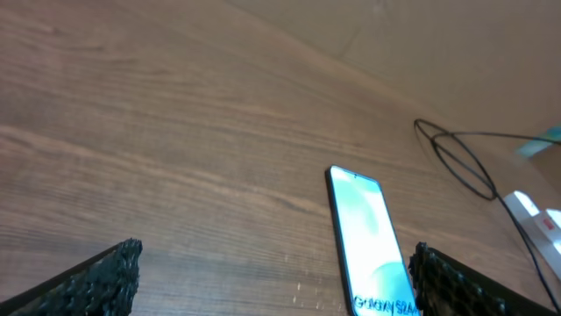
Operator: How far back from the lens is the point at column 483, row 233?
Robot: Approximately 419 millimetres
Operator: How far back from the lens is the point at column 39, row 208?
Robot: Approximately 164 millimetres
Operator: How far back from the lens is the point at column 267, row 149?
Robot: Approximately 296 millimetres
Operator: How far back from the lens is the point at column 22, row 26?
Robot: Approximately 239 millimetres
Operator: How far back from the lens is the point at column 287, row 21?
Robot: Approximately 521 millimetres
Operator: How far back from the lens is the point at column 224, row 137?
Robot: Approximately 276 millimetres
